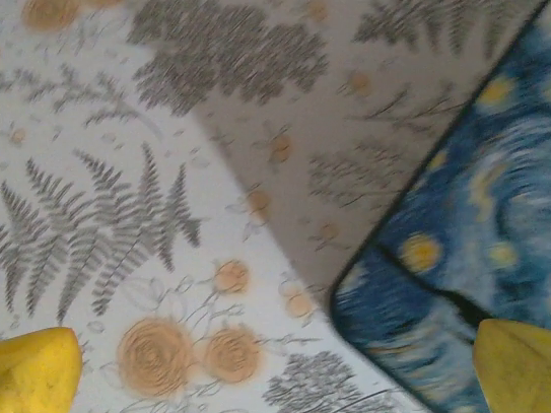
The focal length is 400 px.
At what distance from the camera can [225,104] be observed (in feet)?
0.784

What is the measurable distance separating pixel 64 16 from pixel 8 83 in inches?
2.31

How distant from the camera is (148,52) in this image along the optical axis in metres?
0.251

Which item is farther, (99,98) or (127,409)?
(99,98)

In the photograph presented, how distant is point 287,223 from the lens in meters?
0.220

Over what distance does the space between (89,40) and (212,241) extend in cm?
16.1

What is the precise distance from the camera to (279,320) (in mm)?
208

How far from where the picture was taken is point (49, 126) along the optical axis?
242mm

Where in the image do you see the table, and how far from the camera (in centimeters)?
(92,108), 24.4 centimeters

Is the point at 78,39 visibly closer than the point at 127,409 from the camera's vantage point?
No

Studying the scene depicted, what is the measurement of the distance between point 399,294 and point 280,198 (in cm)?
10.2

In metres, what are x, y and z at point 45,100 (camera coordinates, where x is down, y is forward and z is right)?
(-0.067, 0.247, -0.147)

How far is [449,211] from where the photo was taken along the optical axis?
141 mm

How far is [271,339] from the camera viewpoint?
20.6cm

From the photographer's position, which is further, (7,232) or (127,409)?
(7,232)

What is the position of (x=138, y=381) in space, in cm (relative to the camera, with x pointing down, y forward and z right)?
(9.1, 20.5, -7.1)

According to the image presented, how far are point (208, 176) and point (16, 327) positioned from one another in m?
0.134

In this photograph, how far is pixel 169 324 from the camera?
21.0 cm
